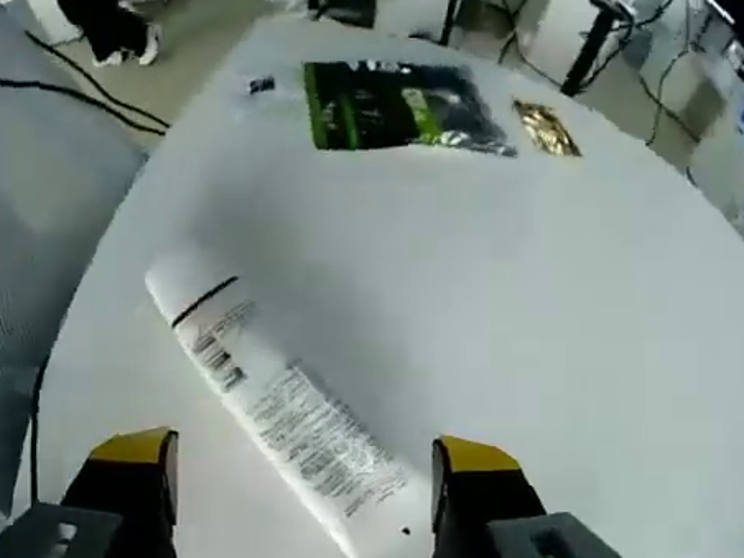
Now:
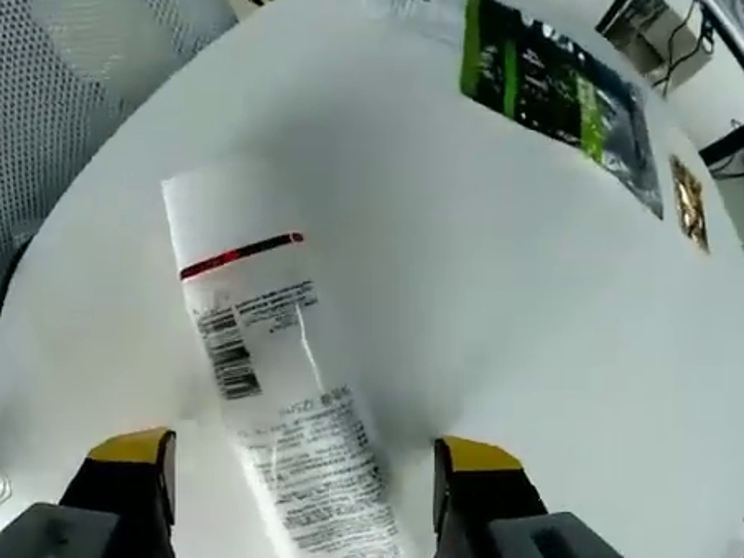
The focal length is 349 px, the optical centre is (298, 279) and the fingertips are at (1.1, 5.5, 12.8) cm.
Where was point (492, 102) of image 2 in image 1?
[341, 145]
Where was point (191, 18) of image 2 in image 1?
[115, 165]
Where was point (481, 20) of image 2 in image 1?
[317, 84]
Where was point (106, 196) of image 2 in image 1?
[102, 297]
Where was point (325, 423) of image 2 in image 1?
[296, 383]
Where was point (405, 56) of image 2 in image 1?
[271, 139]
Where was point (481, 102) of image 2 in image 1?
[333, 148]
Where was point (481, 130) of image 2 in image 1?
[339, 167]
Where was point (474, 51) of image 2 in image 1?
[318, 112]
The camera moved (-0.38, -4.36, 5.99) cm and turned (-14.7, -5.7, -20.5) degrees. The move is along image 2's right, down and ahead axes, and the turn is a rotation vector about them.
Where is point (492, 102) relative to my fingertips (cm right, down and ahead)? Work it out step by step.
In image 1: (341, 145)
Lens distortion: too large to triangulate
Estimated depth: about 13.7 cm
Right of the camera: about 9.6 cm
Down from the camera: about -8.8 cm
From the fingertips = (right, down, depth) - fingertips = (9.6, -8.8, 13.7) - (1.1, 5.5, 12.8) = (8.5, -14.3, 0.9) cm
If I closed now, would that point be between the fingertips? no
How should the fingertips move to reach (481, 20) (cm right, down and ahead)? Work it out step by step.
In image 1: (317, 84)
Lens distortion: too large to triangulate
Estimated depth: about 14.6 cm
Right of the camera: about 11.1 cm
Down from the camera: about -15.8 cm
From the fingertips = (right, down, depth) - fingertips = (11.1, -15.8, 14.6) - (1.1, 5.5, 12.8) = (10.0, -21.3, 1.8) cm
If I closed now, would that point be between the fingertips? no
